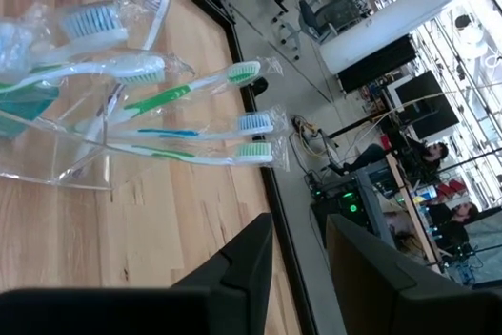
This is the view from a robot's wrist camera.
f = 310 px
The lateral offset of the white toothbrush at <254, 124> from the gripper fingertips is 0.023 m to the left.
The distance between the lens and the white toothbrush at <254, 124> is 0.238 m.
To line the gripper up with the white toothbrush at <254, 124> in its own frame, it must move 0.007 m up.
